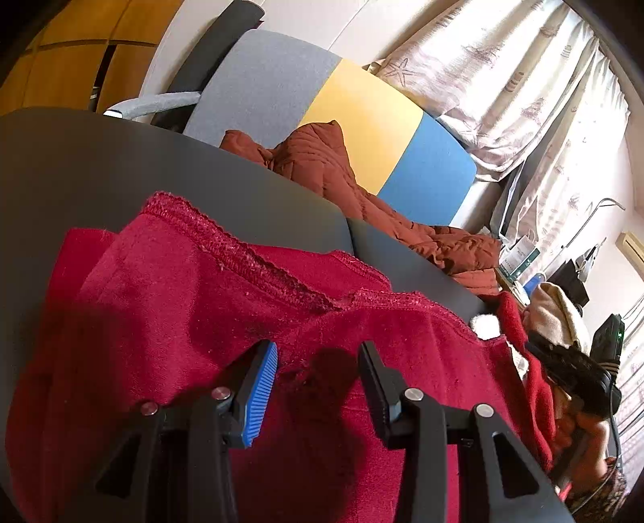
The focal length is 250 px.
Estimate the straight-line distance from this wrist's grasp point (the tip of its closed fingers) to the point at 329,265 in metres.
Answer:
0.084

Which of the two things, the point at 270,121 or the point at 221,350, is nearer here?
the point at 221,350

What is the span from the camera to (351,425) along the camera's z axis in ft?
0.354

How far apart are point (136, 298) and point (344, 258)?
0.163 metres

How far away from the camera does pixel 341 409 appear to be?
113 mm

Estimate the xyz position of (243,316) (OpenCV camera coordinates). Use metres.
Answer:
(-0.039, 0.019, 0.125)

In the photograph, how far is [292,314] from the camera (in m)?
0.138

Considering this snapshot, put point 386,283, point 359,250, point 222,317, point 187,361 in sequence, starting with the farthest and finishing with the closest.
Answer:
point 359,250 > point 386,283 > point 222,317 > point 187,361

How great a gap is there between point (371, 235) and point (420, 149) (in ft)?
2.266

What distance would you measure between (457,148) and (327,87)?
60.9 cm

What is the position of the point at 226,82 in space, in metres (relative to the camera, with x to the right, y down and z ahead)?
(-0.312, -0.679, 0.605)

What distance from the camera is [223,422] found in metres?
0.063

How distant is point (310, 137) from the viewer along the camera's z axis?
1.841 ft

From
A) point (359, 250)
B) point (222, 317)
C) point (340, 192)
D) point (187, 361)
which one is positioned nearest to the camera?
point (187, 361)

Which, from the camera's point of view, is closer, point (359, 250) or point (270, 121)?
point (359, 250)

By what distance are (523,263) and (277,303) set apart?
62.08 inches

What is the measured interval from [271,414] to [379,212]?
538 millimetres

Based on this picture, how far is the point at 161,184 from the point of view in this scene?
0.640 feet

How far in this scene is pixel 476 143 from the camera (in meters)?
0.804

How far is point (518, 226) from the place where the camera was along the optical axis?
1070 mm

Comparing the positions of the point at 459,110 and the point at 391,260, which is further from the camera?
the point at 459,110

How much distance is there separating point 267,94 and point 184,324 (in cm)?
85.1

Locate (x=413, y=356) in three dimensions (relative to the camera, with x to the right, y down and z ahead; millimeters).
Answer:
(64, 51, 151)

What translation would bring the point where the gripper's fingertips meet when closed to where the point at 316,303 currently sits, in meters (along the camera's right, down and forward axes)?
(0.000, -0.021, 0.013)

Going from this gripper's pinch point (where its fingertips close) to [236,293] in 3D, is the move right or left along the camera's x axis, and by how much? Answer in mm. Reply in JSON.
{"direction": "left", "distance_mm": 44}

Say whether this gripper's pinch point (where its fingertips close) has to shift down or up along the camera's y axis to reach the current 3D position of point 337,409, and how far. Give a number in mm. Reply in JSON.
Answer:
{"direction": "down", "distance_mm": 31}

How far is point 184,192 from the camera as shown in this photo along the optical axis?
20.5 centimetres
